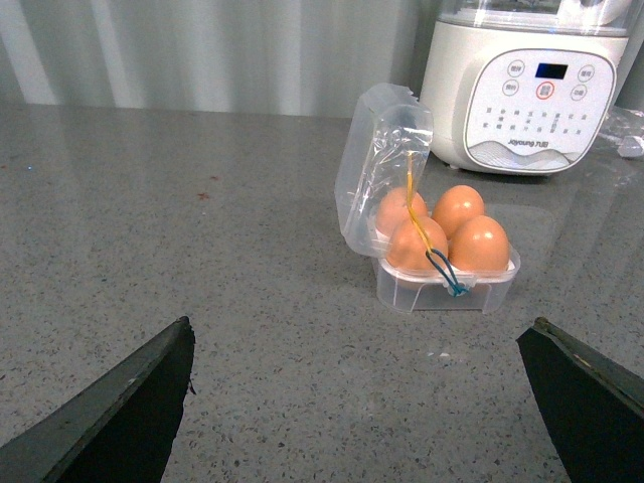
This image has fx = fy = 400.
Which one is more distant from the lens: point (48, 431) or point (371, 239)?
point (371, 239)

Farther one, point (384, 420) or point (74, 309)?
point (74, 309)

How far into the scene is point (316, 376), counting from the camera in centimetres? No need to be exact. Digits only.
23

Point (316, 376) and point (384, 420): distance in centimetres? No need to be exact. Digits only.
4

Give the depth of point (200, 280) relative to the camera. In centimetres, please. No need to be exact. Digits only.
30

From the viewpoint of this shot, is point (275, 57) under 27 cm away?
no

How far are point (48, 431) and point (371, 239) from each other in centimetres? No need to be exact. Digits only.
21

